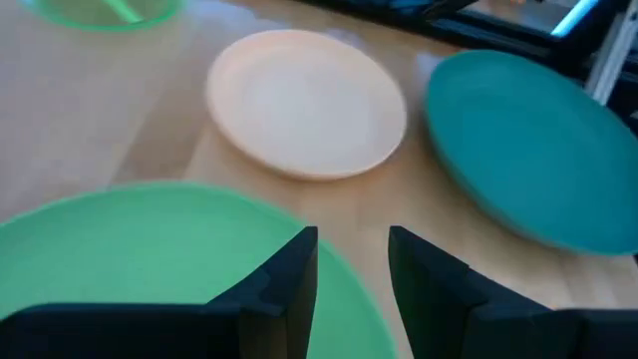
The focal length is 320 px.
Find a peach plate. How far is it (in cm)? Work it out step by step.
Pixel: (304, 100)
Opposite edges: (214, 62), (398, 146)
Size in pixels = √((398 - 214)² + (146 - 62)²) = 202 px
True size ≈ 17.9 cm
Depth = focal length × true size / size in pixels = 320 × 17.9 / 202 = 28.4 cm
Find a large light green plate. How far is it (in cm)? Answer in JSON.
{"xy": [151, 260], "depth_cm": 20.0}
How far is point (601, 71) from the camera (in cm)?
39.9
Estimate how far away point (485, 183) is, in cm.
30.5
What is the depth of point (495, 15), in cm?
49.4
